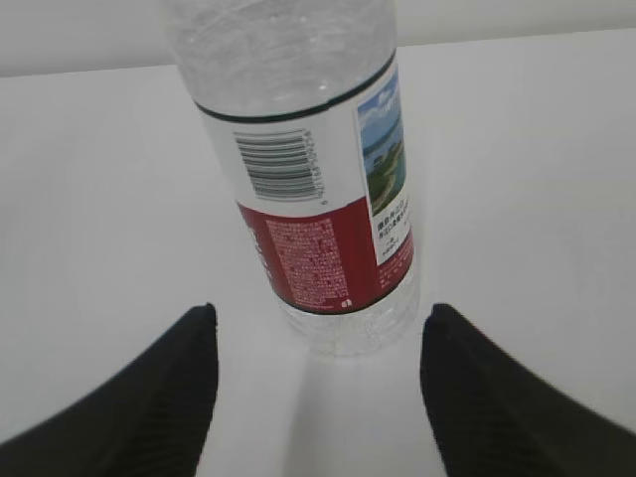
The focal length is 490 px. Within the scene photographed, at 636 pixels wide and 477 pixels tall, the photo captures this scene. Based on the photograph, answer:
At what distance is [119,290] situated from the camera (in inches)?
10.30

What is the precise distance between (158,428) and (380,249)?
0.350 ft

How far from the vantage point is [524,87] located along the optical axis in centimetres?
33.9

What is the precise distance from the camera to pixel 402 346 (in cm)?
20.7

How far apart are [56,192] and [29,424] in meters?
0.182

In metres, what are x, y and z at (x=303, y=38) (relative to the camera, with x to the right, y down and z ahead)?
(-0.004, -0.046, 0.123)

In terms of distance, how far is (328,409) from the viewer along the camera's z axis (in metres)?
0.192

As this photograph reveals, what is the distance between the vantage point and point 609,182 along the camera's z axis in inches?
10.13

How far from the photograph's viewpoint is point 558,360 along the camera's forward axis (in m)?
0.190

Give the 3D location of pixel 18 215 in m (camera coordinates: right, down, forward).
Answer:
(-0.203, -0.003, 0.332)

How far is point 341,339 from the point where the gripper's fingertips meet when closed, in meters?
0.083

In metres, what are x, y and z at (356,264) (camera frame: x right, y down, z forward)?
(0.013, 0.016, 0.171)

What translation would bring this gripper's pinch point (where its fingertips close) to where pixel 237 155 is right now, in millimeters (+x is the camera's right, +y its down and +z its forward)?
(-23, -44, 22)

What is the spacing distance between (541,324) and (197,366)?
0.509ft

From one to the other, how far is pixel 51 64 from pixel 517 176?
48.1 centimetres

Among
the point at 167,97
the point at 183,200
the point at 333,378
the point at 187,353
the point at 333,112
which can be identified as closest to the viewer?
the point at 187,353

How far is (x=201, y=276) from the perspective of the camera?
25.9cm

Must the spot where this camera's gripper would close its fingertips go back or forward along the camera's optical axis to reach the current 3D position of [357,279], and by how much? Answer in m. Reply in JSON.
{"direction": "forward", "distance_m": 0.055}

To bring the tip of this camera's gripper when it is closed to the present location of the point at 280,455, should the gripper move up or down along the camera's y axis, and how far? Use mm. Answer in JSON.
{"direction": "down", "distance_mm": 62}

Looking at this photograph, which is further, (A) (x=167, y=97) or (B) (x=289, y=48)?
(A) (x=167, y=97)

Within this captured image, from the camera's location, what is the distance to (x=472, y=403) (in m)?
0.087

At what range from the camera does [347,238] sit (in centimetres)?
16.2

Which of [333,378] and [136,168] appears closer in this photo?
[333,378]

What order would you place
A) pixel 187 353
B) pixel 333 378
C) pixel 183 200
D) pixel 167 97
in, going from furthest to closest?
pixel 167 97, pixel 183 200, pixel 333 378, pixel 187 353

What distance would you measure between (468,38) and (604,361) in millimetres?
313

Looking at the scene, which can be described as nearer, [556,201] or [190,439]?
[190,439]

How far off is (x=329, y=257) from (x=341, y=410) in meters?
0.067
